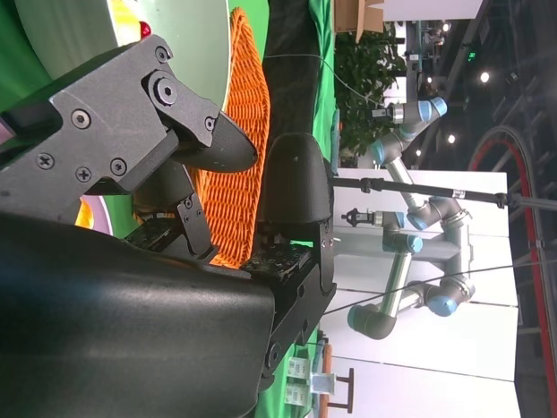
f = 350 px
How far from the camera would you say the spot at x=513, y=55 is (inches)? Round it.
173 inches.

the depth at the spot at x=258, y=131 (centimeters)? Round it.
52 centimeters.

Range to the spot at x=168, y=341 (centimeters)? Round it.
8 centimeters.

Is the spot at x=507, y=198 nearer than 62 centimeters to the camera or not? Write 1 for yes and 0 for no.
0

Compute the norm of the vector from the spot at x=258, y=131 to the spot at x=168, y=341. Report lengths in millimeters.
471 millimeters.

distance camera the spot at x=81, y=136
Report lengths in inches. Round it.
3 inches.

